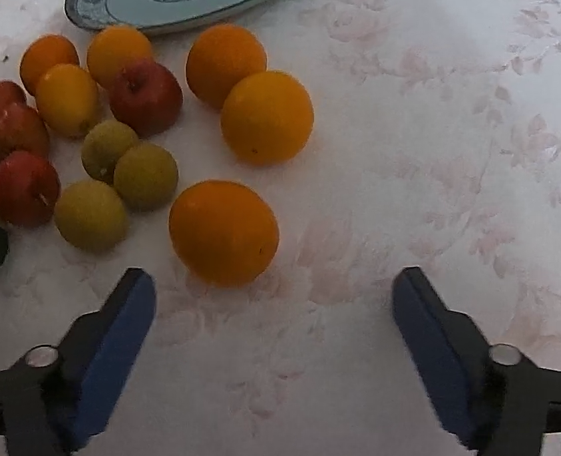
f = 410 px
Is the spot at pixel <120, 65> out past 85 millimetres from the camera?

yes

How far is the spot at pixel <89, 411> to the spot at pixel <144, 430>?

54 millimetres

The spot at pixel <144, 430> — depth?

117 millimetres

